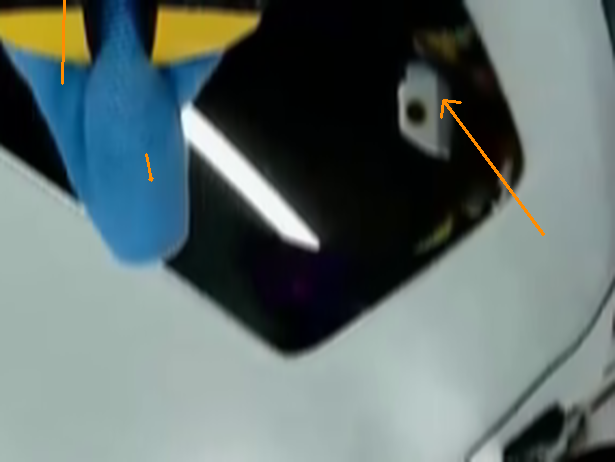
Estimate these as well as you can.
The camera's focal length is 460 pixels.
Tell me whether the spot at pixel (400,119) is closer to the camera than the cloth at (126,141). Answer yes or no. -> No
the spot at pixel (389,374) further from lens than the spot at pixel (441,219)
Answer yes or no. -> Yes
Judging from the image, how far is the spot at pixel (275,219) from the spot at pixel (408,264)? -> 7.8 centimeters
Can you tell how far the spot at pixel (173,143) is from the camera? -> 11.9 centimeters
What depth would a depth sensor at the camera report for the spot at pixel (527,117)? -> 20.2 centimeters
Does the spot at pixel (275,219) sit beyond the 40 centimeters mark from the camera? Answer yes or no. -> No
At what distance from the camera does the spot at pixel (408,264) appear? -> 22.0 centimeters
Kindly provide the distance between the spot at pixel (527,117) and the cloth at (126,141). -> 18.5 centimeters
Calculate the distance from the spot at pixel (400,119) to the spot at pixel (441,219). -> 5.9 centimeters
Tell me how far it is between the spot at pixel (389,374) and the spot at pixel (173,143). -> 22.0 centimeters
